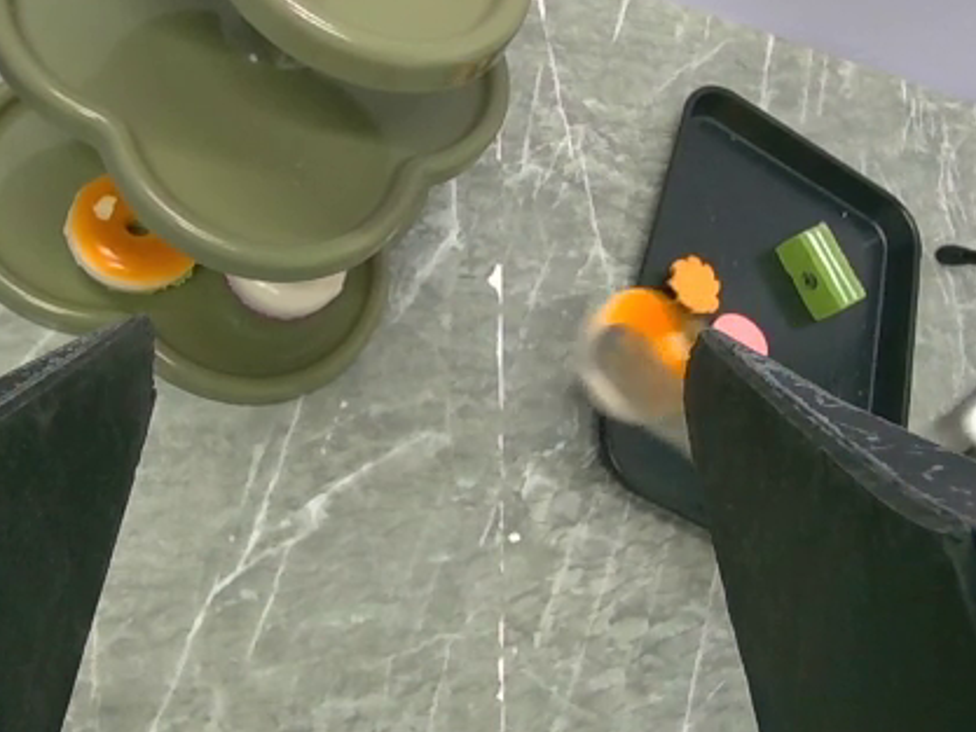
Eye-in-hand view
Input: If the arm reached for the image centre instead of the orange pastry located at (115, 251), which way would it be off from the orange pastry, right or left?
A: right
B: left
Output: A
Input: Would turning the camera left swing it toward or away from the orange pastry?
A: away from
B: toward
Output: B
